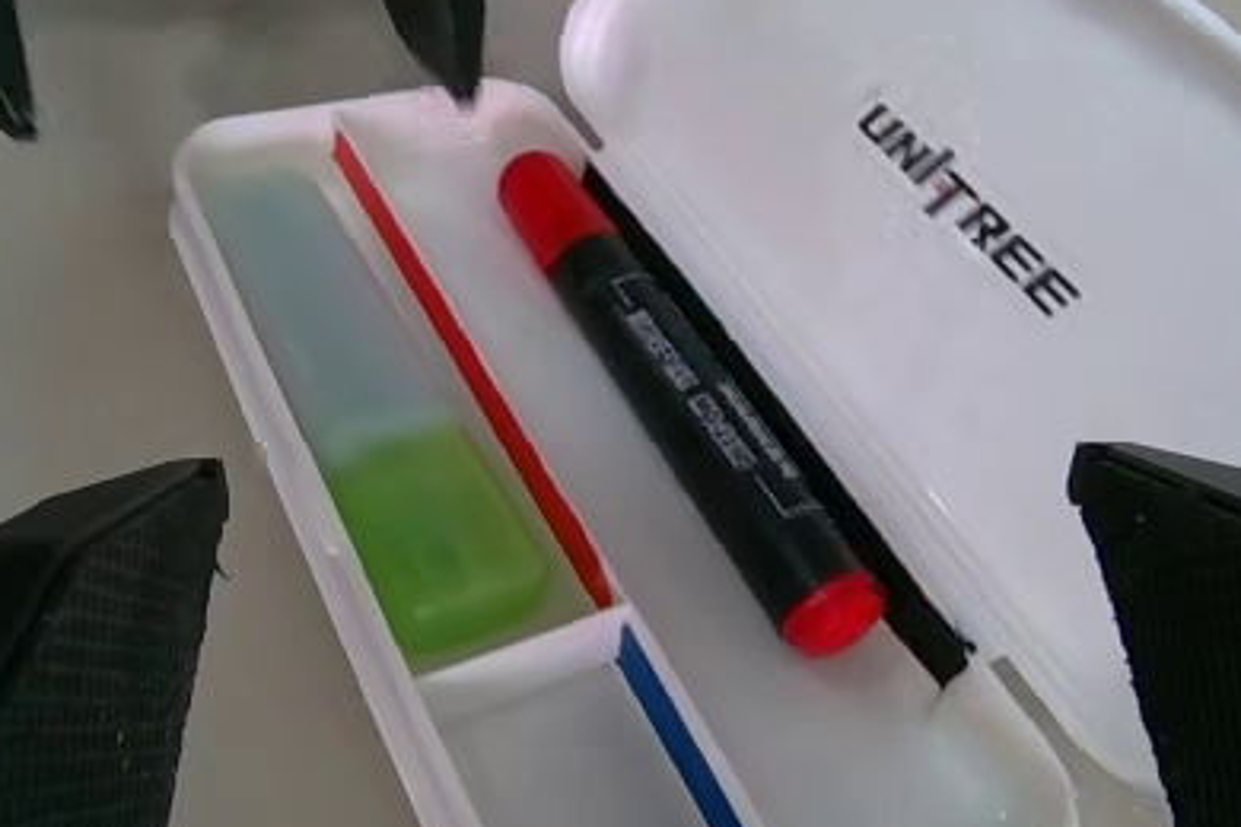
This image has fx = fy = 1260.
The red marker at (695, 415) is approximately 18 millimetres in width.
The straight-line distance between the green marker at (434, 526) and the lid at (1007, 214) is 109 millimetres.
